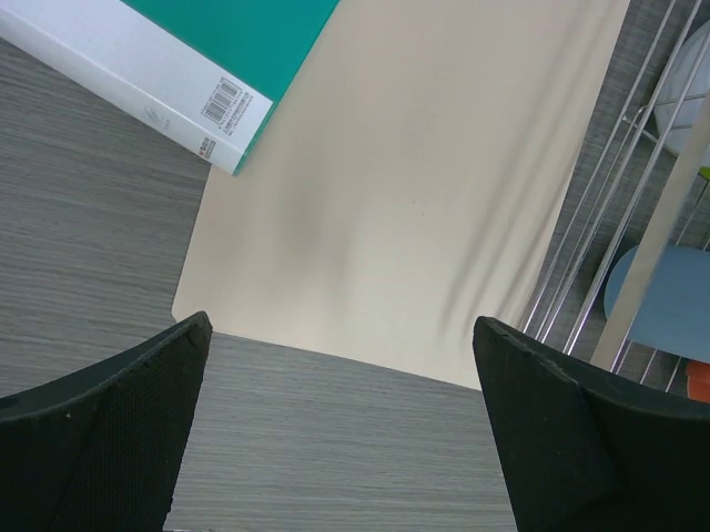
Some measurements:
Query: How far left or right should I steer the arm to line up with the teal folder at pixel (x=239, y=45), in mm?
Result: It comes to 62 mm to the left.
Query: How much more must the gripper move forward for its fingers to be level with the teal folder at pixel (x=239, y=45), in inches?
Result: About 6.8 in along the axis.
